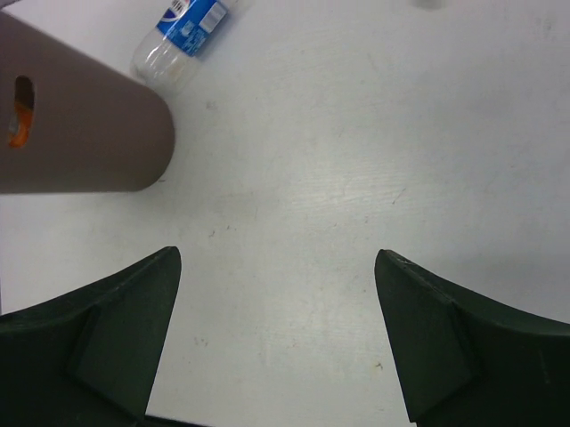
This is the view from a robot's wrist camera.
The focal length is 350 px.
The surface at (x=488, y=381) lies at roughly 67 millimetres from the camera.
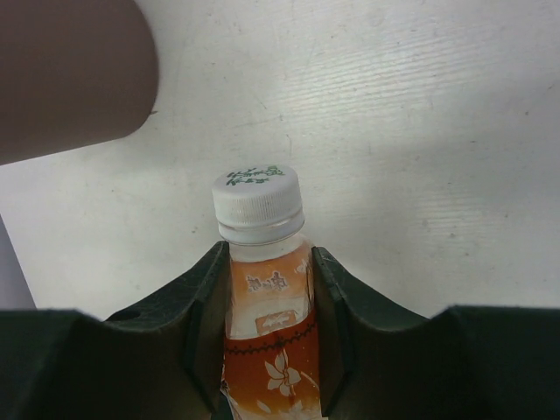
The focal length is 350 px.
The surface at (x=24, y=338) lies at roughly 32 millimetres from the camera.
